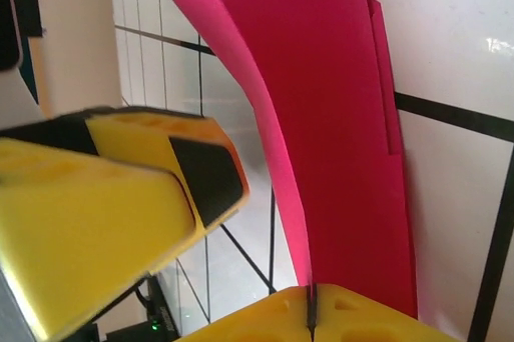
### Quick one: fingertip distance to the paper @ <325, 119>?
~4.6 cm

